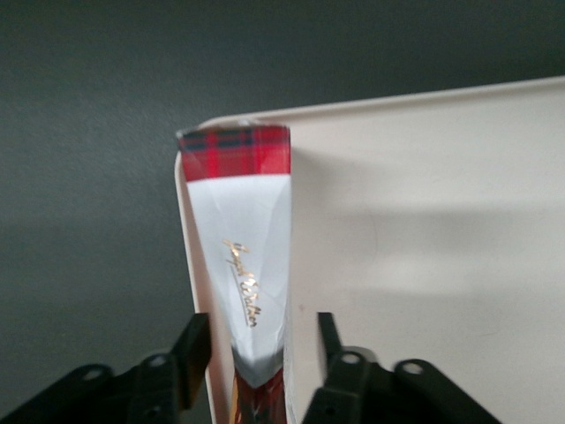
| gripper line-up move for the red cookie box at (x=243, y=256) | left: 0 centimetres / up: 4 centimetres |
